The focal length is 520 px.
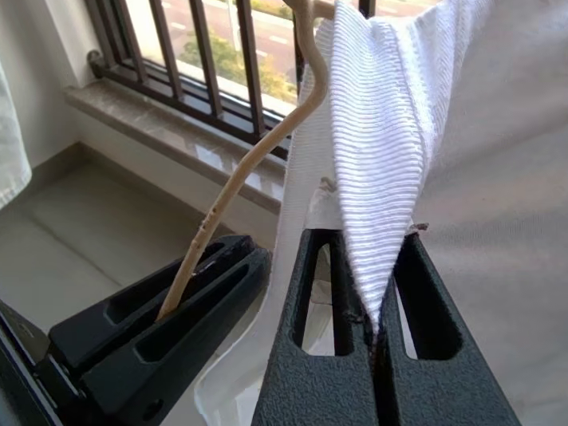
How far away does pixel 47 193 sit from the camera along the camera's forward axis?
1.637m

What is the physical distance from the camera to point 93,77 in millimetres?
1516

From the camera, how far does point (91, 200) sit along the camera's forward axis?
1.591 metres

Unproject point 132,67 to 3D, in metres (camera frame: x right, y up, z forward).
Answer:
(-0.412, 0.400, 1.446)

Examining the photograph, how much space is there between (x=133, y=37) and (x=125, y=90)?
148mm

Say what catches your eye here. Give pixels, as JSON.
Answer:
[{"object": "ribbed collar", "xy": [376, 161]}]

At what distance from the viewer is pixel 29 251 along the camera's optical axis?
145.8 cm

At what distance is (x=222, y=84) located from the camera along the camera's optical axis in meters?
1.276

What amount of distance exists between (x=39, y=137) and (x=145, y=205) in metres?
0.378

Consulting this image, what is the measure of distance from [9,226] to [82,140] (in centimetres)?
34.3

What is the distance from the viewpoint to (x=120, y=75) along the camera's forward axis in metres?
1.427

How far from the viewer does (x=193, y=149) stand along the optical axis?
1231mm

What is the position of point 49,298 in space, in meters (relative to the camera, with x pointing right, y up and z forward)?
(-0.589, -0.217, 1.331)

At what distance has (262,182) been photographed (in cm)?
109.2

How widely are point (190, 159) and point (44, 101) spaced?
603 millimetres
